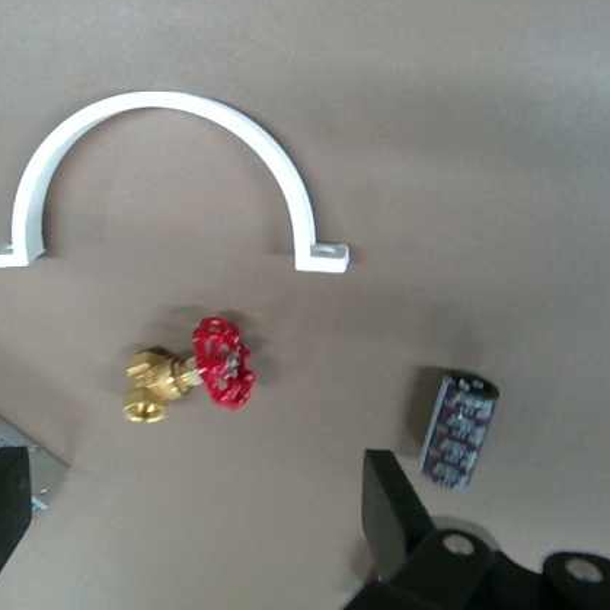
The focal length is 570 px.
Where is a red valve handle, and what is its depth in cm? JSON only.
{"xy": [222, 355], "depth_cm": 30.2}
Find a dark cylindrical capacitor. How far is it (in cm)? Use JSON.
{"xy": [468, 398], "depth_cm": 30.1}
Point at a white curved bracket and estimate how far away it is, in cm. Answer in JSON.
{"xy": [316, 256], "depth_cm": 29.0}
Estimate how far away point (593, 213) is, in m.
0.29
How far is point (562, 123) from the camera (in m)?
0.28
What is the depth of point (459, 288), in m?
0.31
